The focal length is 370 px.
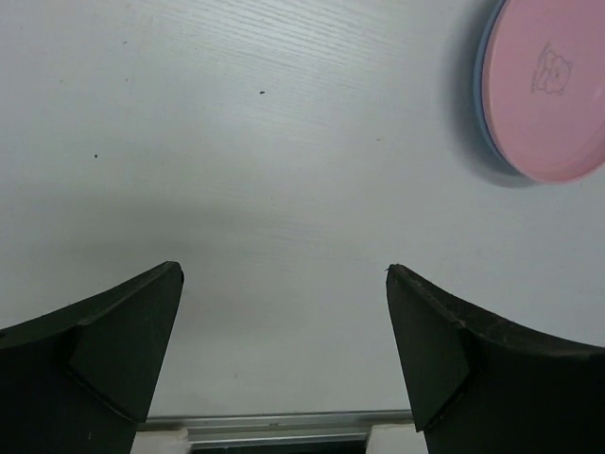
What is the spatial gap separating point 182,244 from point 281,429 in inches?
9.26

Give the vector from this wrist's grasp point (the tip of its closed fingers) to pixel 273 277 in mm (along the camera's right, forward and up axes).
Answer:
(-15, 194, -27)

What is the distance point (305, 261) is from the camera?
34.7cm

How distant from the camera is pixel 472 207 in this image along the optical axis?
1.225 ft

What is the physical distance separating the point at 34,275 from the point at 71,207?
0.212 ft

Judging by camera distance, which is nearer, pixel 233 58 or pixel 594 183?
pixel 233 58

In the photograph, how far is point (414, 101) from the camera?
326mm

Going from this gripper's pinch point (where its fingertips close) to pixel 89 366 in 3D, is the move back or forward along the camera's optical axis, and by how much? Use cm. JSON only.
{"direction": "back", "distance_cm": 6.3}

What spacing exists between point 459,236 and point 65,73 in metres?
0.372

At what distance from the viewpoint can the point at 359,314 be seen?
37.9 centimetres

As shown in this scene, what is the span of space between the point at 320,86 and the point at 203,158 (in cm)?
11.2

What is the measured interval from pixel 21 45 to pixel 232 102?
144mm

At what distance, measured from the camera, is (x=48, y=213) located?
11.13 inches

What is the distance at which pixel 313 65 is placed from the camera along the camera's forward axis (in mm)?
296

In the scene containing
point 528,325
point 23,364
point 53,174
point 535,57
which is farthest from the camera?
point 528,325

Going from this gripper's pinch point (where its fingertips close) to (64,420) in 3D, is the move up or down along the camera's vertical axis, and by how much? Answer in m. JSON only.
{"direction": "down", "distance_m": 0.024}

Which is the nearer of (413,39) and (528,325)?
(413,39)

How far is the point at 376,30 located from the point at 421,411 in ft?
0.952

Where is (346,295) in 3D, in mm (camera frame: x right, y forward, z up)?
(51, 369, -64)

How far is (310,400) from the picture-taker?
1.305 ft

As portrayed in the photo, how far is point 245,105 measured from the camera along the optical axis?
293mm

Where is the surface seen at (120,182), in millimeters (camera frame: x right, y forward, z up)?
(-136, 288, 38)

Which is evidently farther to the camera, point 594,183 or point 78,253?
point 594,183

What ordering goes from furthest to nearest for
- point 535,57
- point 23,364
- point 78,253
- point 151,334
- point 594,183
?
point 594,183, point 535,57, point 78,253, point 151,334, point 23,364

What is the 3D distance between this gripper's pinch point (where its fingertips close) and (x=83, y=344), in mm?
79

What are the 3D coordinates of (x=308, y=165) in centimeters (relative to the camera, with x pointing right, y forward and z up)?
(1.1, 32.0, 5.6)

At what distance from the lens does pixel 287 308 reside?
35.7cm
